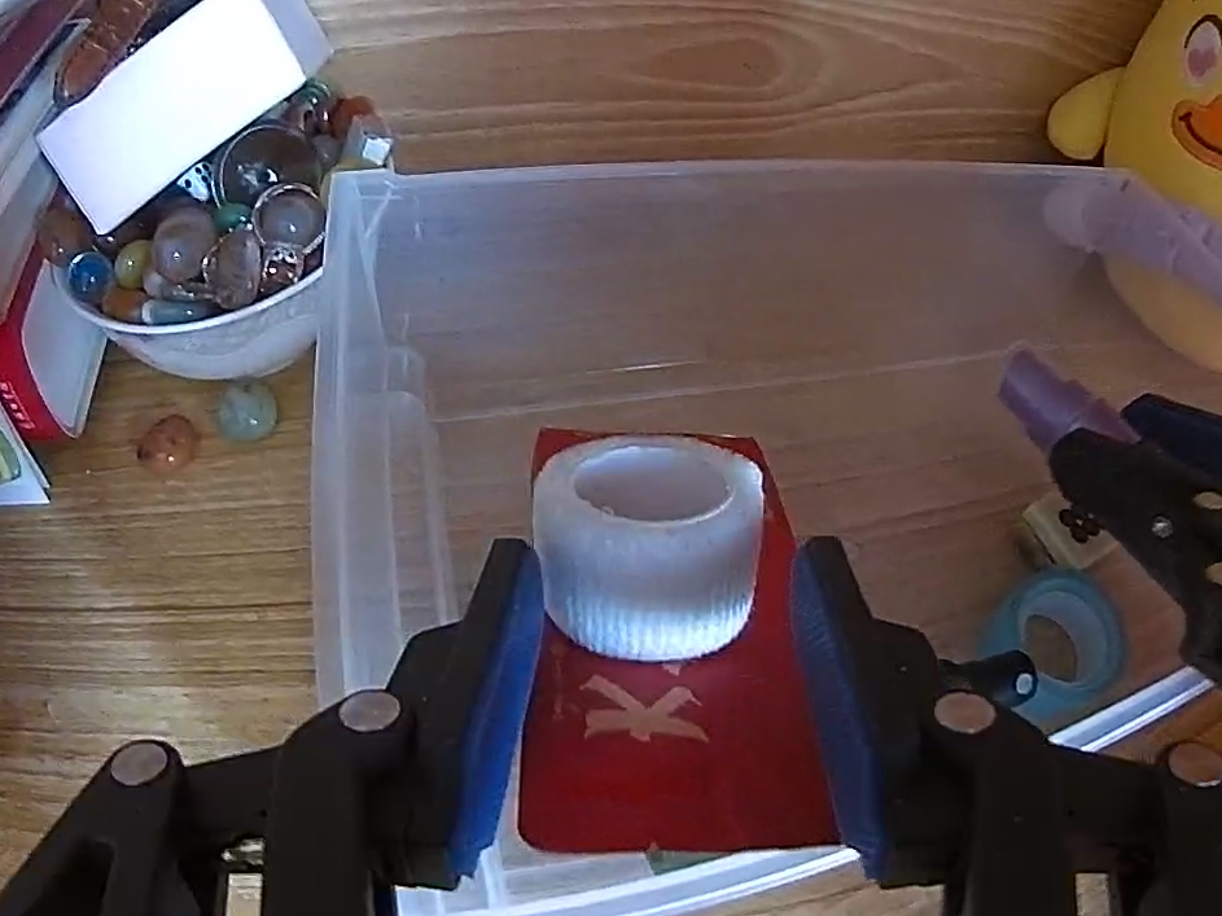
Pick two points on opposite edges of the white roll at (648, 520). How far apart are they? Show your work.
Physical span ≈ 3.8 cm
Edge pixels: (648, 435), (648, 662)
Span in pixels = 662 − 435 = 227 px
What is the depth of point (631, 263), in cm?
21.6
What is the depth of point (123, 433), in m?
0.205
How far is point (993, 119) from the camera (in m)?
0.329
